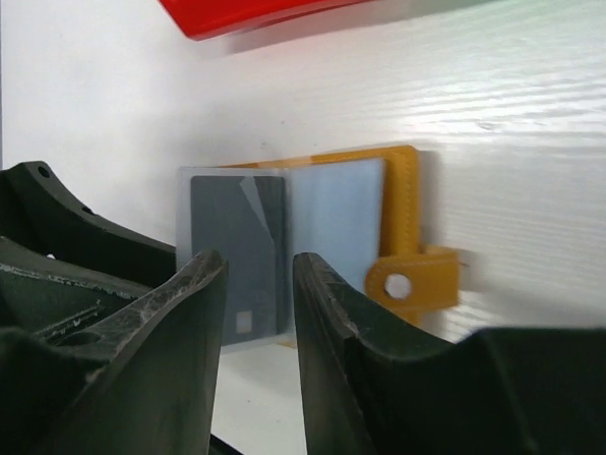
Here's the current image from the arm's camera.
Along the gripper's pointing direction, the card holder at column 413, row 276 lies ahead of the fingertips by 0.5 centimeters.
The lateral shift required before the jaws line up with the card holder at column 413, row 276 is 5.9 centimeters right.
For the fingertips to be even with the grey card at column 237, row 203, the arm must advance 6.1 centimeters.
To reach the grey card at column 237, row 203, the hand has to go left.
